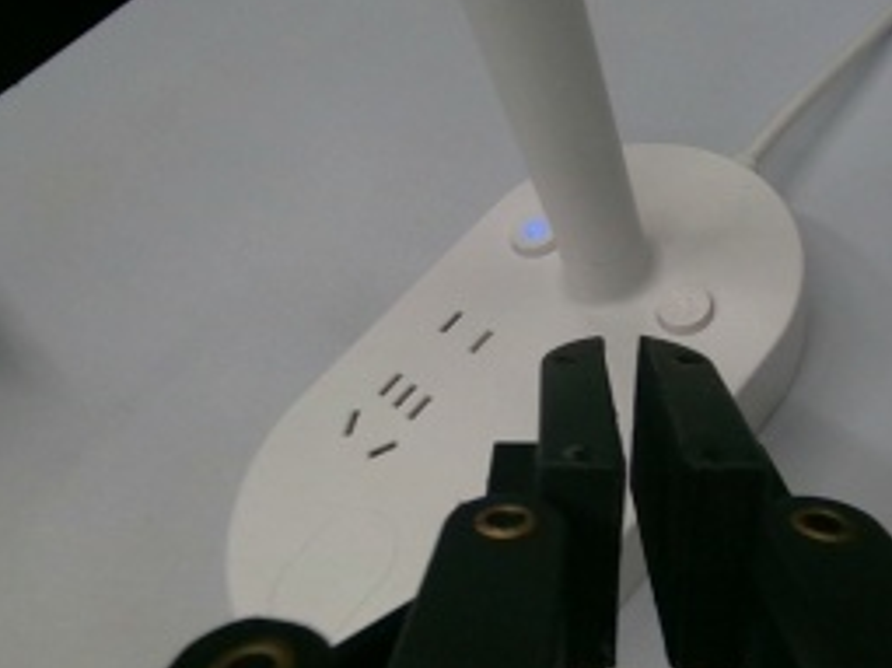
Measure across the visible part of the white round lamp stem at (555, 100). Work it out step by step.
Actual size ≈ 2.1 cm
Opposite edges: (510, 117), (605, 82)
Size in pixels = √((605 - 510)² + (117 - 82)²) = 101 px
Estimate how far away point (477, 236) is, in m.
0.229
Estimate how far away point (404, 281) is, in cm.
27.1
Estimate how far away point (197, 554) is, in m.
0.233
